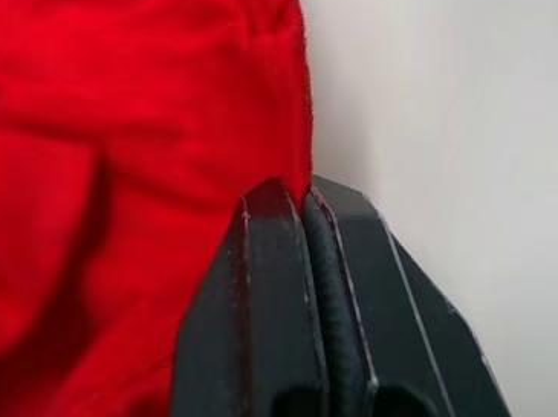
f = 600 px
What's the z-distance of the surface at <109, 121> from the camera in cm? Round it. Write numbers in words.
eleven centimetres

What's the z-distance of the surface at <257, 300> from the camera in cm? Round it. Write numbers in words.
six centimetres

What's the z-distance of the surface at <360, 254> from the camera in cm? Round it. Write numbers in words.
seven centimetres

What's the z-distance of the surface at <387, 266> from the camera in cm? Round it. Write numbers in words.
seven centimetres

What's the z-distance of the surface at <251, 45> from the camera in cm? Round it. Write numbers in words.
eleven centimetres

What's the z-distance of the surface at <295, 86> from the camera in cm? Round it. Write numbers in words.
ten centimetres

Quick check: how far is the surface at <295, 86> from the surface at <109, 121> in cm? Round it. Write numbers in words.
four centimetres

